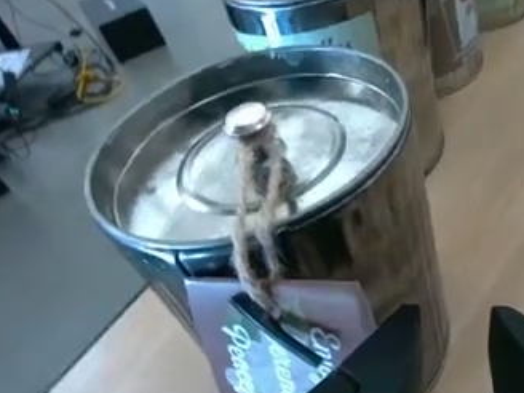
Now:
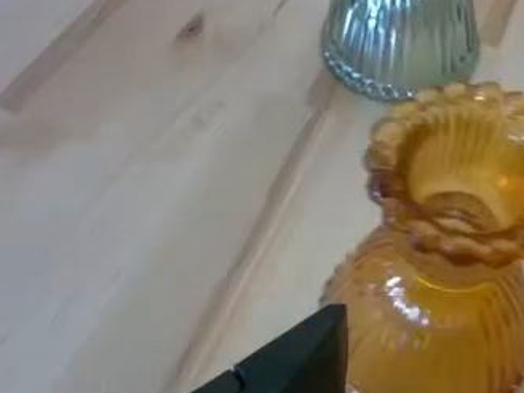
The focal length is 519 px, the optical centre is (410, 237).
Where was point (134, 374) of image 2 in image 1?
out of view
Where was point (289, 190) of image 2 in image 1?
out of view
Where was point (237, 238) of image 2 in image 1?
out of view
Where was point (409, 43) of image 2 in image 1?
out of view
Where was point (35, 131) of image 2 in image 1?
out of view
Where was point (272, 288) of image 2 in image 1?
out of view
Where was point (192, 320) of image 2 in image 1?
out of view
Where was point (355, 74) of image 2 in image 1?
out of view
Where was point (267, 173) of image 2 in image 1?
out of view
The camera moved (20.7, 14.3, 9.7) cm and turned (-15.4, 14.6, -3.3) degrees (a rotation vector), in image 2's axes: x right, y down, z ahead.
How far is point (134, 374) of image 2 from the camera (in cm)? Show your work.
Match in image 1: out of view, so can't triangulate
Estimated depth ~ 15.7 cm
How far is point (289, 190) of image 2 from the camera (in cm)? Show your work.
Match in image 1: out of view, so can't triangulate
Estimated depth ~ 19.2 cm
